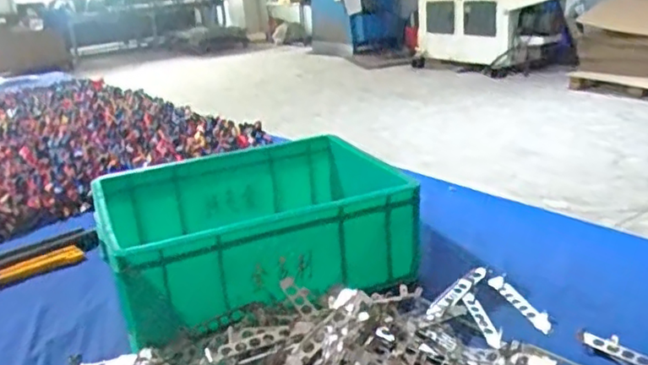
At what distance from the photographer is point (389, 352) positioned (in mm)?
673

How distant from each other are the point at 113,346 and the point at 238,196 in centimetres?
35.4

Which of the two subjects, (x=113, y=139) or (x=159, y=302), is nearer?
(x=159, y=302)

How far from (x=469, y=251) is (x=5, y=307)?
2.302 feet

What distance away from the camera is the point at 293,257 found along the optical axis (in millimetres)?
802

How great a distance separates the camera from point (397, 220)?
845 mm

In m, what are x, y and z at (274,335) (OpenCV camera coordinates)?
(-0.056, 0.172, 0.696)

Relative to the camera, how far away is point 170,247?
0.73m

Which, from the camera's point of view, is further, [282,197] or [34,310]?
[282,197]

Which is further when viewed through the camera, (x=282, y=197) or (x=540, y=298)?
(x=282, y=197)

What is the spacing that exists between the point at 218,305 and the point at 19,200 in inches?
27.99

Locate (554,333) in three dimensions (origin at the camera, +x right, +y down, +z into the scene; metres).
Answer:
(0.272, 0.178, 0.733)

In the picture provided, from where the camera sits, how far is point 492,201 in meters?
1.18

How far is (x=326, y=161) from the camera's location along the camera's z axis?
3.577ft

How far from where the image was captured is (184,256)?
2.410 feet

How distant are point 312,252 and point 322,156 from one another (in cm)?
30.7

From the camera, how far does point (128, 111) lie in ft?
6.64

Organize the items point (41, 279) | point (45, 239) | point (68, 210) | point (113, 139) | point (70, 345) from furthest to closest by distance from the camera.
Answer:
point (113, 139)
point (68, 210)
point (45, 239)
point (41, 279)
point (70, 345)

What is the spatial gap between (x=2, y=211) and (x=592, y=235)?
1086 mm

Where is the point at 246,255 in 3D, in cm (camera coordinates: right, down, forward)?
(-9.7, 9.1, 77.0)

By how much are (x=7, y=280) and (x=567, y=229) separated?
3.024 ft

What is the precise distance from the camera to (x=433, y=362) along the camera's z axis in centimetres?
67.5

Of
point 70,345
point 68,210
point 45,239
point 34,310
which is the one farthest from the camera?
point 68,210
